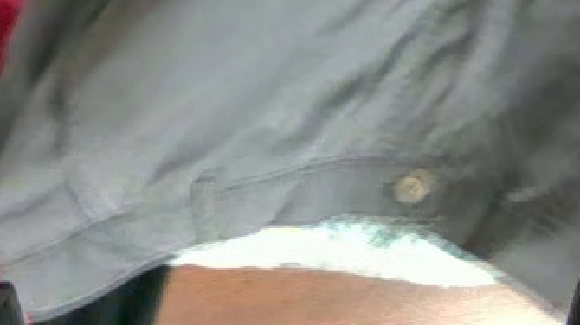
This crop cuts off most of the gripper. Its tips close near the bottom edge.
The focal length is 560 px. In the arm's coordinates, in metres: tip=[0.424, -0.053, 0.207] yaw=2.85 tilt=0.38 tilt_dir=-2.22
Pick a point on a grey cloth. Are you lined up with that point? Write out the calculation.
Grey cloth: pixel (482, 30)
Spot straight below the gripper: (248, 142)
Error right in the image ≈ 0.134 m
Error up in the image ≈ 0.058 m
Image right, in the arm's axes = (cos(yaw), sin(yaw)) = (cos(2.85), sin(2.85)) = (-0.958, 0.287)
Image up, in the arm's axes = (-sin(yaw), cos(yaw)) = (-0.287, -0.958)
Move = error right × image right + error up × image up = 0.134 × (-0.958, 0.287) + 0.058 × (-0.287, -0.958) = (-0.145, -0.017) m
New position = tip + move = (0.424, -0.053) + (-0.145, -0.017) = (0.279, -0.070) m
Length of the move = √((-0.145)² + (-0.017)²) = 0.146 m
Lined up (within 0.02 m)? 0.146 ≥ 0.02, so no
